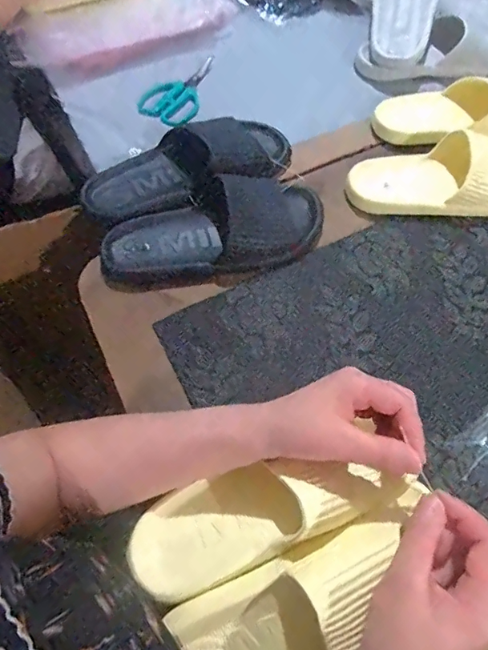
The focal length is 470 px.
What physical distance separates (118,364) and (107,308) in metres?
0.070

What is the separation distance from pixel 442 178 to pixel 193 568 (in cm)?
54.4

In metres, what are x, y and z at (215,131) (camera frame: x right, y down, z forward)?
(-0.036, -0.249, 0.596)

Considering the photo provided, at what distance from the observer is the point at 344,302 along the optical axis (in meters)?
0.563

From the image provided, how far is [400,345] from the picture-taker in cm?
54.4

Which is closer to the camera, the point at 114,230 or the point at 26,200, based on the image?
the point at 114,230

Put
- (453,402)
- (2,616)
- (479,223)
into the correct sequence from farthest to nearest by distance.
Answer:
1. (479,223)
2. (453,402)
3. (2,616)

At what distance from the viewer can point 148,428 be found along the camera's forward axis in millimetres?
402

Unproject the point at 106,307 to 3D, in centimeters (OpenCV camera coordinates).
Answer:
(-16.1, -2.1, 56.0)

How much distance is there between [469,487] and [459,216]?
1.113ft

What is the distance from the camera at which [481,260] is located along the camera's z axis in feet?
1.942

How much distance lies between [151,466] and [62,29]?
680mm

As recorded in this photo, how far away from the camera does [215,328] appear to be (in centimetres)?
54.7

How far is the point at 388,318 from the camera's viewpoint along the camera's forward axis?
0.558 meters

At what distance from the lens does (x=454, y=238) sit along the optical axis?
60.7 centimetres

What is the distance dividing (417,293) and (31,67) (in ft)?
2.131

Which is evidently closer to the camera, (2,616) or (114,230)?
(2,616)

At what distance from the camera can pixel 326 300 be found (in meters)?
0.561

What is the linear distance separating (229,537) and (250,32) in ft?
2.552

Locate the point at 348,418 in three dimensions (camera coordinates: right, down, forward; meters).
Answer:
(0.076, 0.067, 0.347)

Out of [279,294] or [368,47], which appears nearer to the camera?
[279,294]

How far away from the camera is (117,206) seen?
62.7 centimetres

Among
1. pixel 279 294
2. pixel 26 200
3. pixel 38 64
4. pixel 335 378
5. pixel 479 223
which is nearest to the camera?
pixel 335 378
